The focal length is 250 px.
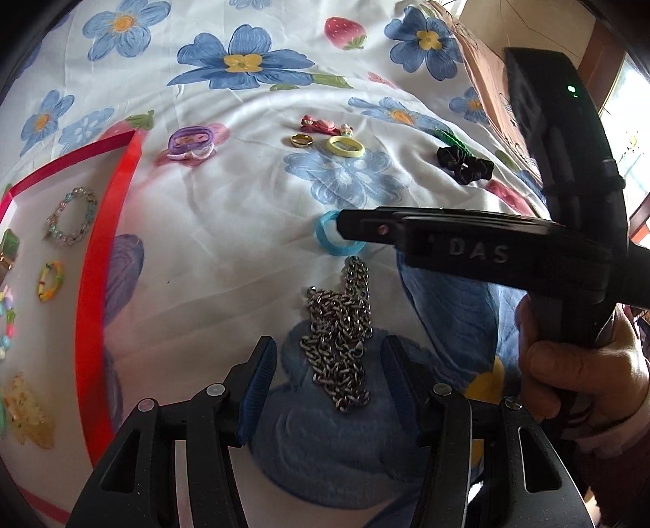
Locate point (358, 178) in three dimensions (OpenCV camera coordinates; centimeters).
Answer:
(2.6, -8.8, 20.9)

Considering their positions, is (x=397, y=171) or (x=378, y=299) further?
(x=397, y=171)

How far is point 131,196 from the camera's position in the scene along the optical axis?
14.8 cm

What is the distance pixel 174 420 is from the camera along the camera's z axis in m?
0.061

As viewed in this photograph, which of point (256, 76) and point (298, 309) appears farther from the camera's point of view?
point (256, 76)

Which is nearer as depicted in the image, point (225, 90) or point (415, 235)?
point (415, 235)

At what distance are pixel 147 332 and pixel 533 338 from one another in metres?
0.201

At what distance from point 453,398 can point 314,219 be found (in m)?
0.138

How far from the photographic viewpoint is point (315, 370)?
0.114m

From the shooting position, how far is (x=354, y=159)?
0.224 meters

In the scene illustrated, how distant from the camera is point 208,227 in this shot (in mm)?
148

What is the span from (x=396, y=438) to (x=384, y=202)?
172mm

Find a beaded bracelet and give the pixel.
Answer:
(72, 216)

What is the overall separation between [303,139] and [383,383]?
23.0cm

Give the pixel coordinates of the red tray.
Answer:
(106, 260)

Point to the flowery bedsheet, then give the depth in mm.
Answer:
(228, 226), 152 mm

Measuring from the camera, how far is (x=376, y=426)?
0.098 meters

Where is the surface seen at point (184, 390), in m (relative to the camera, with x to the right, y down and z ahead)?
(-0.068, 0.052, 0.094)

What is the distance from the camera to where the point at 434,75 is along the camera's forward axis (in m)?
0.474

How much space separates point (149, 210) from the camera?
0.144 m

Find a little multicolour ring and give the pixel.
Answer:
(50, 281)
